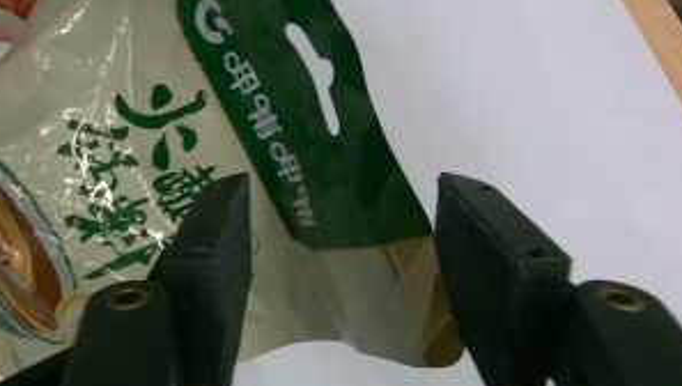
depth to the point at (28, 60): 5.3 inches
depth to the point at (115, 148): 5.5 inches
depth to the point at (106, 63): 5.3 inches
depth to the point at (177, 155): 5.4 inches
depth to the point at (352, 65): 3.9 inches
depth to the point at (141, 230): 5.6 inches
